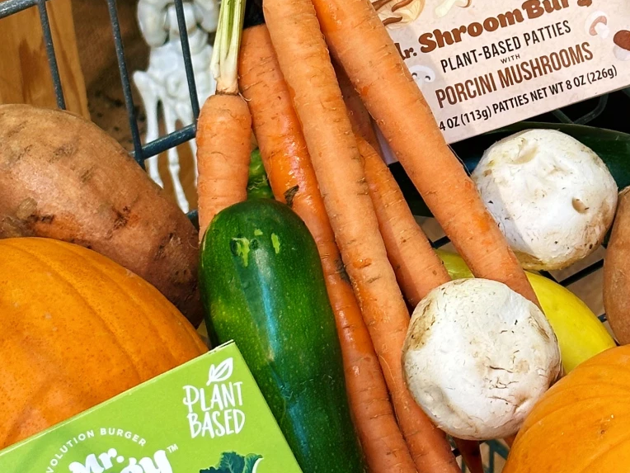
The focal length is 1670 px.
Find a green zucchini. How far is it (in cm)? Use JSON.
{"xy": [288, 345], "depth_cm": 67.3}
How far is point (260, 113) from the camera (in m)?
0.742
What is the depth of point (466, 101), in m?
0.774
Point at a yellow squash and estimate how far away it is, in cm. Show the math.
Position in the image: (559, 314)
Opposite edges: (439, 251), (613, 346)
Size in the image = sqrt((613 - 439)^2 + (346 - 251)^2) = 198 px
True size: about 9.1 cm
Depth = focal length * true size / size in the image = 1670 * 9.1 / 198 = 76.8 cm
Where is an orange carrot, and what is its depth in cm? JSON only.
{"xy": [355, 224], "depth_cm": 72.1}
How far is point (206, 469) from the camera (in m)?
0.594
